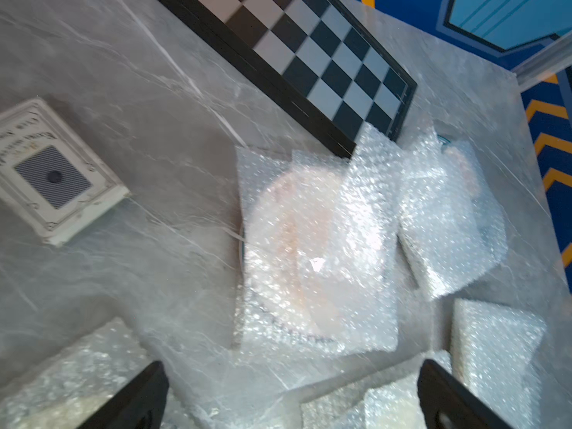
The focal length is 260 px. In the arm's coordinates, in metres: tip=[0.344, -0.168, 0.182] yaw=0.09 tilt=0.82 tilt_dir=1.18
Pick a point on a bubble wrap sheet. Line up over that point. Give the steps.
Bubble wrap sheet: at (319, 206)
Spot straight below the gripper: (216, 327)
Gap right in the picture: about 0.088 m
Gap up in the picture: about 0.109 m
Picture right, in the arm's axes = (cos(yaw), sin(yaw)) = (cos(0.09), sin(0.09)) = (0.996, 0.090)
Picture up, in the arm's axes = (-sin(yaw), cos(yaw)) = (-0.090, 0.996)
Move = gap right * picture right + gap up * picture up = 0.088 * (0.996, 0.090) + 0.109 * (-0.090, 0.996) = (0.078, 0.116) m
Target = tip + move = (0.344, -0.168) + (0.078, 0.116) = (0.422, -0.052) m
Distance to move = sqrt(0.078^2 + 0.116^2) = 0.140 m
Already lined up (within 0.02 m)? 0.140 >= 0.02, so no
